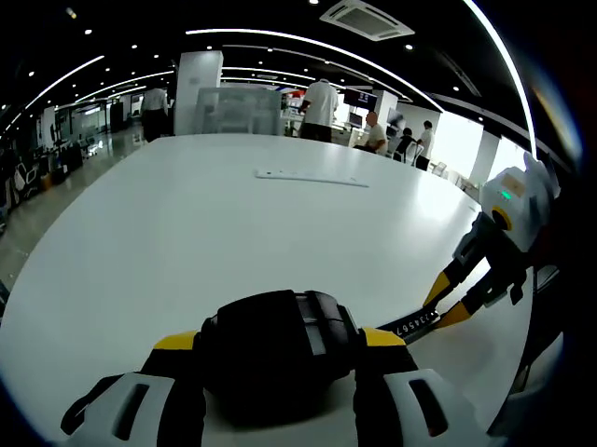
camera-to-pixel x=392, y=315 distance: 17.6 cm
camera-to-pixel x=438, y=199 distance: 59.7 cm
camera-to-pixel x=260, y=92 distance: 86.1 cm
camera-to-pixel x=293, y=280 distance: 19.9 cm
